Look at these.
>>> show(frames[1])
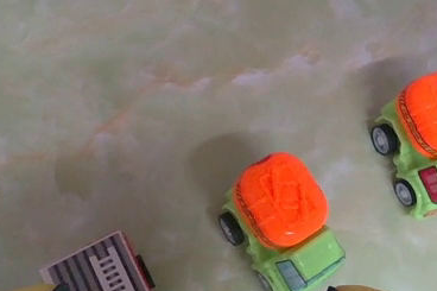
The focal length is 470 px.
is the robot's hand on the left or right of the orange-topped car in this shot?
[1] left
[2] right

1

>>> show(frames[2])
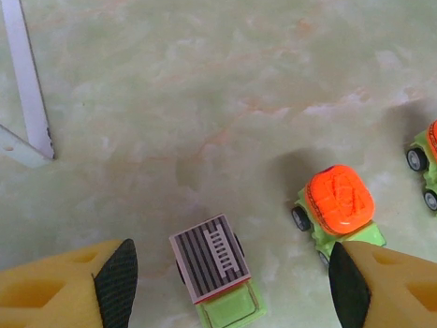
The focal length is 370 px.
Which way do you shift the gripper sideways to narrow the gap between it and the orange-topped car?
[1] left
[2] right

2

